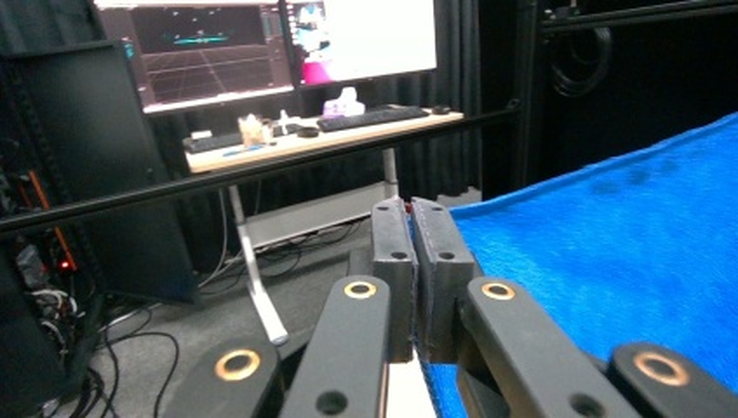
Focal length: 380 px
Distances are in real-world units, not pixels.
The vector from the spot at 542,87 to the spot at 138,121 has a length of 1.4m.
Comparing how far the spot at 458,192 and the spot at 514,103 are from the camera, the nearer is the spot at 514,103.
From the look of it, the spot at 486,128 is 1.5m from the camera.
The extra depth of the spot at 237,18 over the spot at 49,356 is 0.2m.
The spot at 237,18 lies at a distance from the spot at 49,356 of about 1.3m.
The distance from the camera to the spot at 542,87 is 1.4m.
